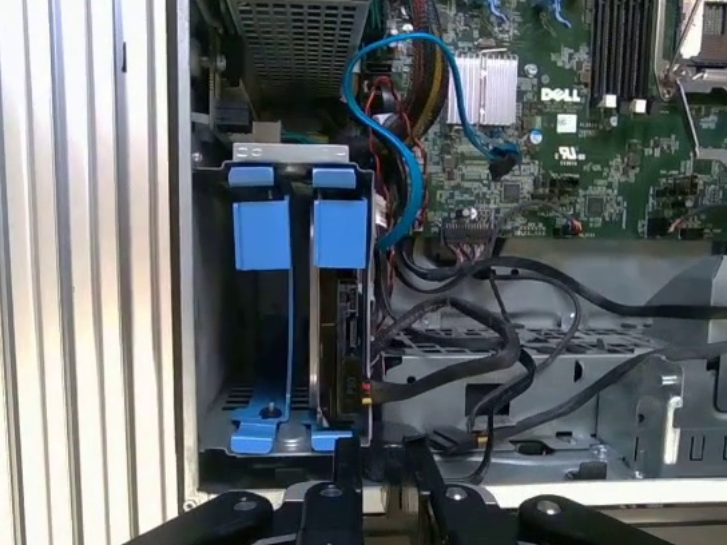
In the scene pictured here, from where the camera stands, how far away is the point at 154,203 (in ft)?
1.12

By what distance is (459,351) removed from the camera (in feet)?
0.93

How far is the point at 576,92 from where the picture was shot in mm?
352

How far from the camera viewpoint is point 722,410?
0.29m

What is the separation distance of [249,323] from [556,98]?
9.73 inches

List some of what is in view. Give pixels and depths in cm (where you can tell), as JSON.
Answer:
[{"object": "blue cable", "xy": [396, 144]}, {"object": "disk", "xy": [342, 331], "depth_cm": 21.2}]

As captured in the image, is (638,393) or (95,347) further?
(95,347)

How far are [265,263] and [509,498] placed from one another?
130mm

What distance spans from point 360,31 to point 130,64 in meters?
0.19

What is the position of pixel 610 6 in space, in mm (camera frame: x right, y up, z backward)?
(157, 170, -350)

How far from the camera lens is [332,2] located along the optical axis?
19.3 cm

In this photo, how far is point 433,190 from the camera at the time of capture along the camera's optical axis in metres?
0.35

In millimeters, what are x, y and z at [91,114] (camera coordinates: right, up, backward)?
(-173, 101, -332)

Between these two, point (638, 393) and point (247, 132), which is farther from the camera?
point (638, 393)

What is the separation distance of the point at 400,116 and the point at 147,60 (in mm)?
174

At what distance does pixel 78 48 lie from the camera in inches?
12.94

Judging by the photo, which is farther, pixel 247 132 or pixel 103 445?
pixel 103 445

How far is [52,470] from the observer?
1.104ft
